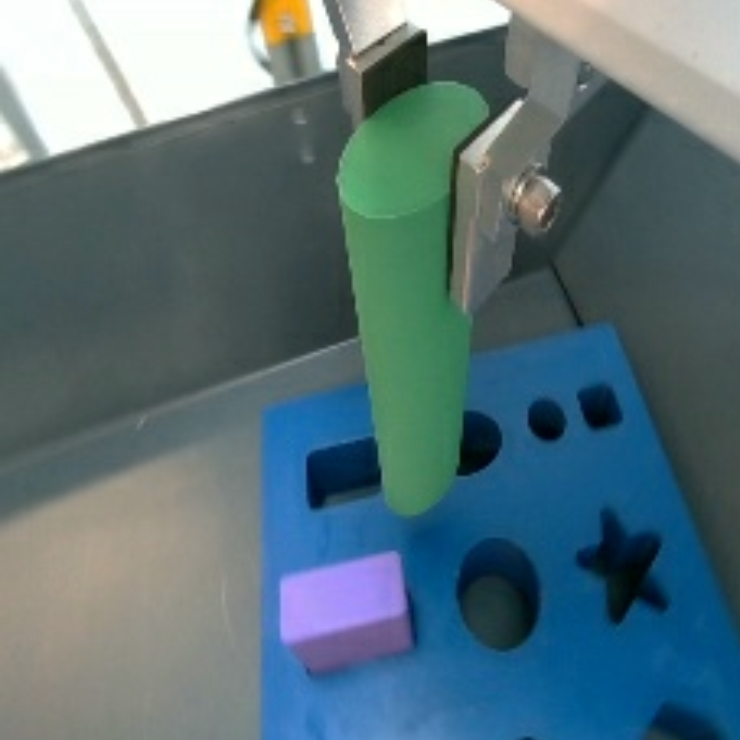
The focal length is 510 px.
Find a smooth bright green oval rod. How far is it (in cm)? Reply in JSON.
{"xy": [396, 171], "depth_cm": 12.8}
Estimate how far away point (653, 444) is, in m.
0.291
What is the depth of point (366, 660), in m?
0.248
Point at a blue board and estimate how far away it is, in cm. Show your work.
Position in the image: (562, 493)
Edges: (265, 537), (695, 537)
Size in the image = 695 - 265 = 430 px
Real size ≈ 23.0 cm
Distance = focal length * real size / size in the image = 510 * 23.0 / 430 = 27.3 cm
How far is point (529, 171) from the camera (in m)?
0.113
